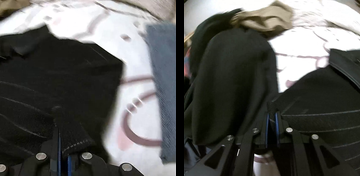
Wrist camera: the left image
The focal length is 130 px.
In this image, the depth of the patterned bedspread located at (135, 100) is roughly 19.2 cm.
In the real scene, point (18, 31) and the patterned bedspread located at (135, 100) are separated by 37.9 cm, point to point.
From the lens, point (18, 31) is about 34.1 cm away.
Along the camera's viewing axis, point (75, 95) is 19.2 cm out.
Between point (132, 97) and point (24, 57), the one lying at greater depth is point (24, 57).
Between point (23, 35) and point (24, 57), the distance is 6.2 cm.
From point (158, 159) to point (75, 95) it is 15.6 cm.
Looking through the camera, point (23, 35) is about 25.8 cm away.
